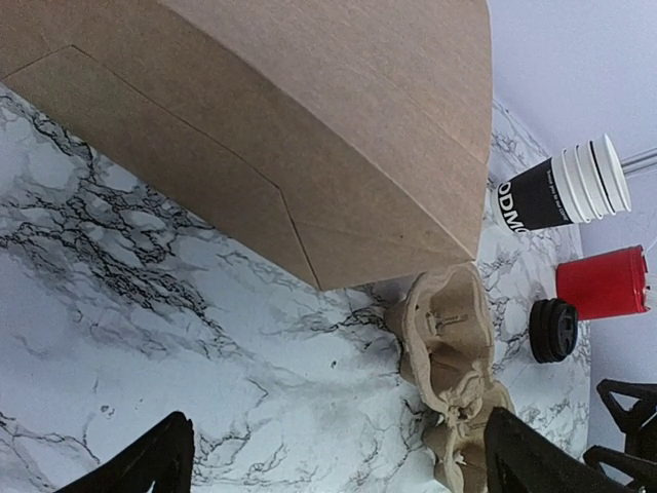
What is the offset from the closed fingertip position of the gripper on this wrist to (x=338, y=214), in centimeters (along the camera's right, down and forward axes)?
(0.0, -6.9, 5.0)

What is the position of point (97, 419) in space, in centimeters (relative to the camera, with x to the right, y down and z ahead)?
(-12.2, 8.5, 13.5)

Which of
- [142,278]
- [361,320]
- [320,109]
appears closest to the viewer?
[320,109]

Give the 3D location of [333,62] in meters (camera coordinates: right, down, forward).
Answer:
(-0.001, -0.071, 0.115)

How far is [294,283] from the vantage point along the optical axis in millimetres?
221

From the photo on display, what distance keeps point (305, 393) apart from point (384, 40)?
0.672 ft

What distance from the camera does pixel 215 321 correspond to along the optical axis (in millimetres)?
186

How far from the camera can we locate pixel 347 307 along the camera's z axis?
24.1 centimetres

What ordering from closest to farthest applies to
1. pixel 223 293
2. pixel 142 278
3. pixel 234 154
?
pixel 234 154 → pixel 142 278 → pixel 223 293

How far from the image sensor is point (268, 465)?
182 mm

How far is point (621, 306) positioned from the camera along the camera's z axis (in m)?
0.401

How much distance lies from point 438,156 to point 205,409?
0.574ft

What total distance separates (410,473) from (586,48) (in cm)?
62.6

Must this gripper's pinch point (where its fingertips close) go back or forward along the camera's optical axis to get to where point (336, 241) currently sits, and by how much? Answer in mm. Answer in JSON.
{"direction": "forward", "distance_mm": 71}

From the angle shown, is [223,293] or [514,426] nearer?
[514,426]

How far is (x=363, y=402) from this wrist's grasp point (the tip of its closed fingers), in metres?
0.149

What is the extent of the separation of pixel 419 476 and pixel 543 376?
0.911ft

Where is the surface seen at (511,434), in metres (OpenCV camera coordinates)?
(0.047, 0.048, 0.075)

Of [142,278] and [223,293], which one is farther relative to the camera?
[223,293]

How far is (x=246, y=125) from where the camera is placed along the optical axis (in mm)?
114

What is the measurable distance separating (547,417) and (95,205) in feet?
1.879

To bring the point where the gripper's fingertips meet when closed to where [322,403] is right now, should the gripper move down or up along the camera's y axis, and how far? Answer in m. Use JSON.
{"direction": "down", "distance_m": 0.045}

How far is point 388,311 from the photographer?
25.2 cm

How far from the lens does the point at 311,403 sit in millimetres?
209

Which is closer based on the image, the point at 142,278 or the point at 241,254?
the point at 142,278

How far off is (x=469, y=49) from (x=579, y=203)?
225 mm

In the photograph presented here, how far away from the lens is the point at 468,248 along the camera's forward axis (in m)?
0.134
